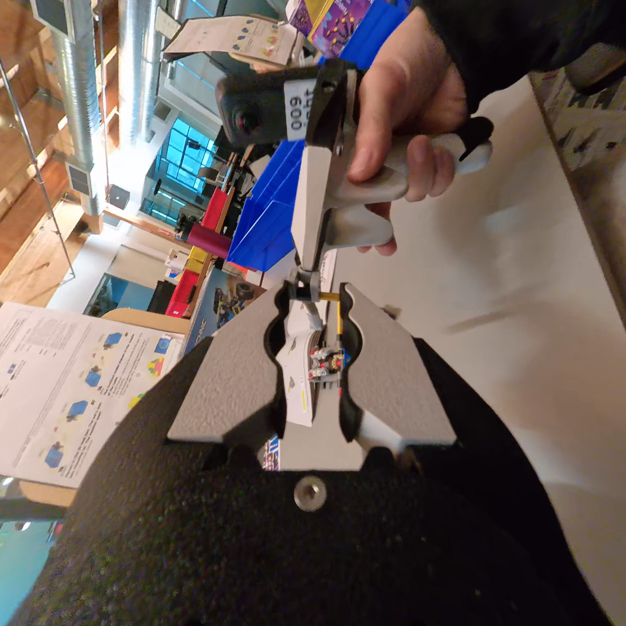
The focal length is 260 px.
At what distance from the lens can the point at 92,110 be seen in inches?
142.05

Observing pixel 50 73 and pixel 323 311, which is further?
pixel 50 73

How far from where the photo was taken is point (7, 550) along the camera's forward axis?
3.677m

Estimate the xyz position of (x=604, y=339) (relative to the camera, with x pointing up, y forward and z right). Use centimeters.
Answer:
(-1.4, 13.8, 15.3)

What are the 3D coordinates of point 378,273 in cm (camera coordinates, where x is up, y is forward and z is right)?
(4.6, 31.0, 7.7)

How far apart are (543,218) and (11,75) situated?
5.371 metres

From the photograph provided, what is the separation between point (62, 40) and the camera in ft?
9.267

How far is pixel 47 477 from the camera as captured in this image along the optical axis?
1.405 feet

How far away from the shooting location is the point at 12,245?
13.858ft

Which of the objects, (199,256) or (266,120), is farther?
(199,256)

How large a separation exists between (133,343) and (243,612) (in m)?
0.596

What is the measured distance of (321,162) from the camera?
0.135m

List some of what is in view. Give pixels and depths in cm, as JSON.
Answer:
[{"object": "yellow axle stub", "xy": [330, 296], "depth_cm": 13.8}, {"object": "instruction booklet", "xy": [298, 372], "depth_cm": 35.0}, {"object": "printed sheet", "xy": [61, 389], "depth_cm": 47.8}]

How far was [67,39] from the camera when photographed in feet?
9.152

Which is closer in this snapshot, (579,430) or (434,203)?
(579,430)

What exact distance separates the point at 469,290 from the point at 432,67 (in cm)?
14.9

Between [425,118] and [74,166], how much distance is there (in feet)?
19.716

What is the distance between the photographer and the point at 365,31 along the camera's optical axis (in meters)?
0.484
